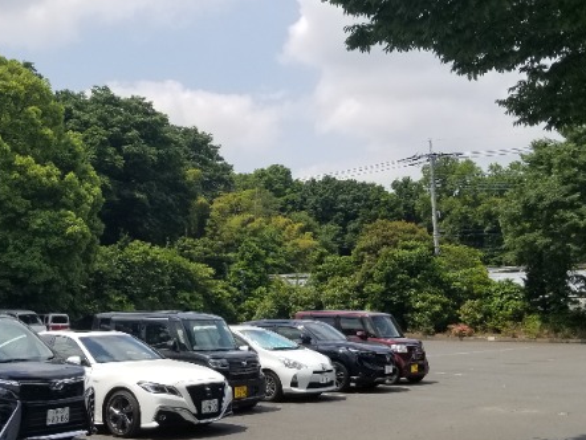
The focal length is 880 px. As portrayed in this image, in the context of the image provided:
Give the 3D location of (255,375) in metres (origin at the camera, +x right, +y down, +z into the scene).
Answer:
(-0.65, 2.67, 15.19)

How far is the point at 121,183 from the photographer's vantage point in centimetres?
5078

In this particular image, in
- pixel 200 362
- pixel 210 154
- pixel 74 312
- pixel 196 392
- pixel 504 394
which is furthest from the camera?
pixel 210 154

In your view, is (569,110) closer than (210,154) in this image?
Yes

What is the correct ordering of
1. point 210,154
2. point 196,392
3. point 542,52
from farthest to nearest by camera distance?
point 210,154
point 196,392
point 542,52

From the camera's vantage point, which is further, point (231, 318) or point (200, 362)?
point (231, 318)

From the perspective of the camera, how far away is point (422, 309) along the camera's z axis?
42015 millimetres

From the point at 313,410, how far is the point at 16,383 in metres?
6.73

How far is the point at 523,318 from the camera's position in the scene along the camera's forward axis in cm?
4199

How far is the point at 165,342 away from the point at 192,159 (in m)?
60.4

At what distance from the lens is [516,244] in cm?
3988

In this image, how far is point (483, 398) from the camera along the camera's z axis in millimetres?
17946

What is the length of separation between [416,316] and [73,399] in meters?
32.4

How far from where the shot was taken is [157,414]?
12.0 m

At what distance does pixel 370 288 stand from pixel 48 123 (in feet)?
55.4

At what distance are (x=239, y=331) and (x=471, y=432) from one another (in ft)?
21.4

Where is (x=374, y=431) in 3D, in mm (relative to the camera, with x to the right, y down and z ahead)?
(1180, 3084, 13054)

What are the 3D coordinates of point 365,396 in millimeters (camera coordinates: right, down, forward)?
(1467, 3624, 18309)

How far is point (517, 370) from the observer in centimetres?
2520

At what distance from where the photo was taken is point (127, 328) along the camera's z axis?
1616 cm

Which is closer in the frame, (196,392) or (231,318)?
(196,392)

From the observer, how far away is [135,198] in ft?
165

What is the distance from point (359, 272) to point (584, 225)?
11170 mm
